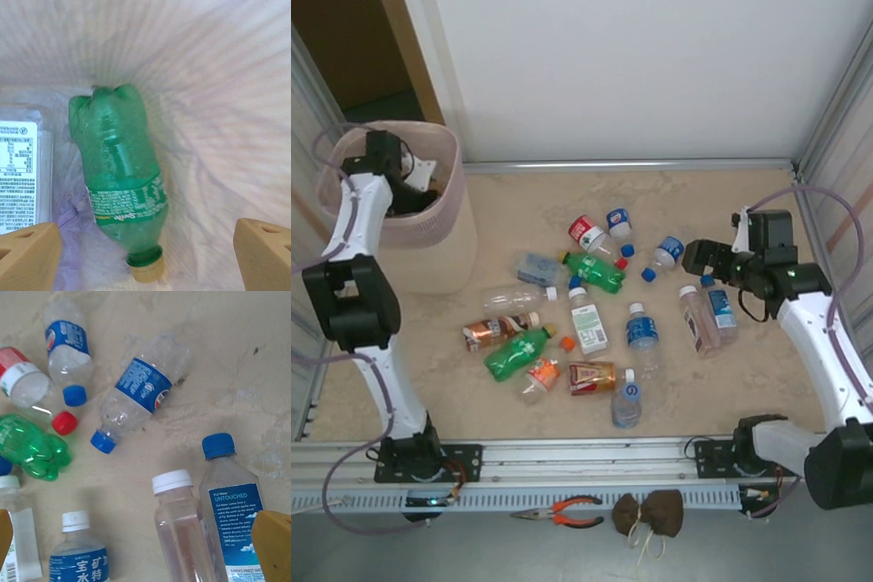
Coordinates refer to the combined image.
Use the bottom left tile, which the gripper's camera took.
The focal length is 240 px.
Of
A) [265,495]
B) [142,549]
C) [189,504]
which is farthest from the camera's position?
[142,549]

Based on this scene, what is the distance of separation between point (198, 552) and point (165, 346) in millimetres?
206

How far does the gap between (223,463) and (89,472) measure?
174 millimetres

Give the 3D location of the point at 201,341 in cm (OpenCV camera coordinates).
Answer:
(7.1, -12.1, 31.1)

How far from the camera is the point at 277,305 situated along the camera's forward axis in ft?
0.96

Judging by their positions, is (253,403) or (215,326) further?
(215,326)

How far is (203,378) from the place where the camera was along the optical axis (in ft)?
0.98

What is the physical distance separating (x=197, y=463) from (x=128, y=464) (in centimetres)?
8.5

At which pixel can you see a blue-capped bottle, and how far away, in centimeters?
[232,503], 20.7 centimeters

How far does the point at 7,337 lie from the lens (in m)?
0.43

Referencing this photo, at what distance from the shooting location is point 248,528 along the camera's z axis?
20.0 centimetres

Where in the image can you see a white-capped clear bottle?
[185, 534]

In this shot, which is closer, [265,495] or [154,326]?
[265,495]

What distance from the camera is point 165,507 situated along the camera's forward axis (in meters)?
0.23

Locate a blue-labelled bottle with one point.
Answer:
[142,391]

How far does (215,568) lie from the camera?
0.21 meters

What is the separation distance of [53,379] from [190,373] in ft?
0.61

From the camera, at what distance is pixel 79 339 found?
0.33 meters

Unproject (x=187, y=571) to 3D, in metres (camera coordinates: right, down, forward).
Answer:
(0.036, 0.115, 0.206)

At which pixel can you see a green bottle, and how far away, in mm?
(25, 446), 293 mm

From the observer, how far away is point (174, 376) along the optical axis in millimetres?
274
